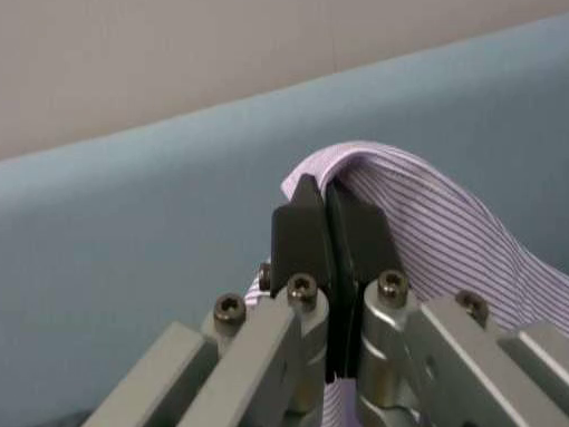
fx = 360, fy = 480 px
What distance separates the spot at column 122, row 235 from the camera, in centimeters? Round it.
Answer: It's 59 centimeters away.
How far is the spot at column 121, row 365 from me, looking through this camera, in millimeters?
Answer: About 709 millimeters.
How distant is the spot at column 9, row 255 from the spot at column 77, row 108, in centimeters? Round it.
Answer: 23 centimeters
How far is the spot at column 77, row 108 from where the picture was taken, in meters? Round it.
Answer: It's about 0.68 meters away.
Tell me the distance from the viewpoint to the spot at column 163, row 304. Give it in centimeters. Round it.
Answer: Estimated at 65 centimeters.
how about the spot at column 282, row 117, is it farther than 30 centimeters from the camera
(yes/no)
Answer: yes
